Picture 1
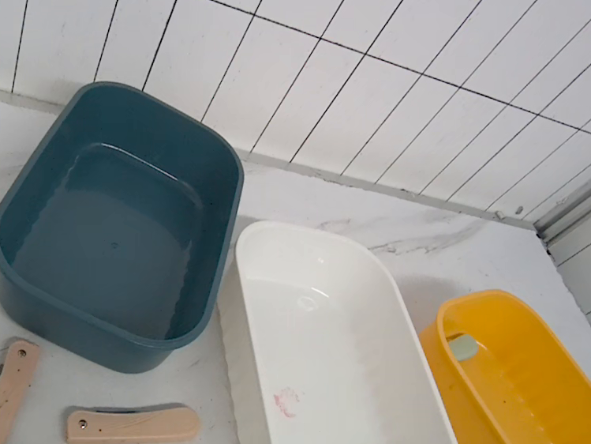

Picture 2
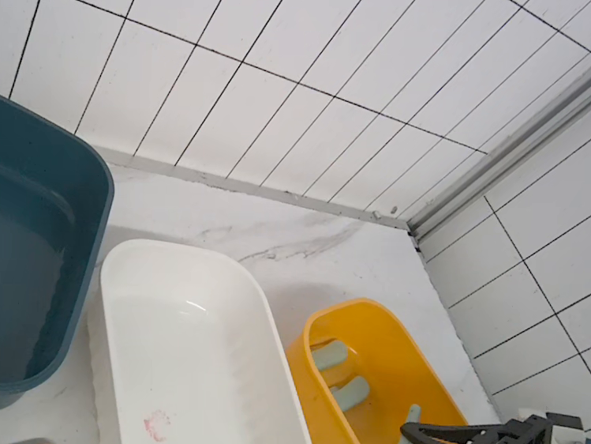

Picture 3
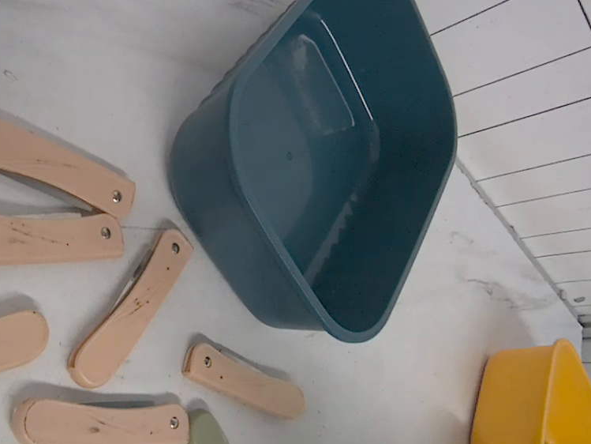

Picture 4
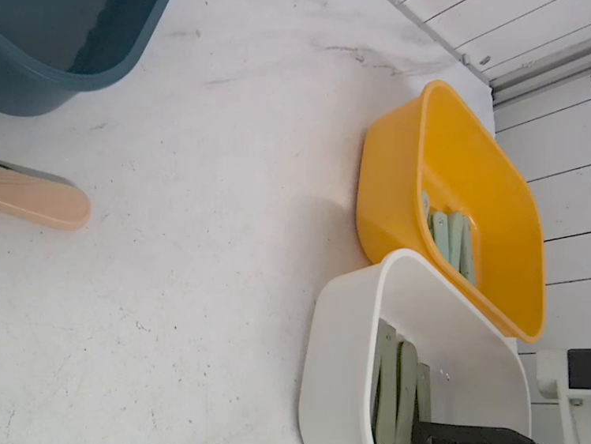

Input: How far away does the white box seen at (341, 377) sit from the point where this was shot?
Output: 363 mm.
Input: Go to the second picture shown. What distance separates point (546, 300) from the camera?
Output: 812 mm.
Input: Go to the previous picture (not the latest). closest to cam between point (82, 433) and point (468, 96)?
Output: Point (82, 433).
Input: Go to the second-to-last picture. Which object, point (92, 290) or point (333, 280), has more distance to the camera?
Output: Point (333, 280).
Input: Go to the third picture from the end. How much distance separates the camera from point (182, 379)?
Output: 448 mm.
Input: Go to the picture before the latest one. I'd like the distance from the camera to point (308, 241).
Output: 396 mm.
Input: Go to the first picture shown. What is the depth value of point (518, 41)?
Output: 671 mm.
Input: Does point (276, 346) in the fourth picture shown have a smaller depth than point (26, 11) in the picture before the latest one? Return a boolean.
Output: False
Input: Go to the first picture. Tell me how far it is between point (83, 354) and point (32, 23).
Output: 308 mm.
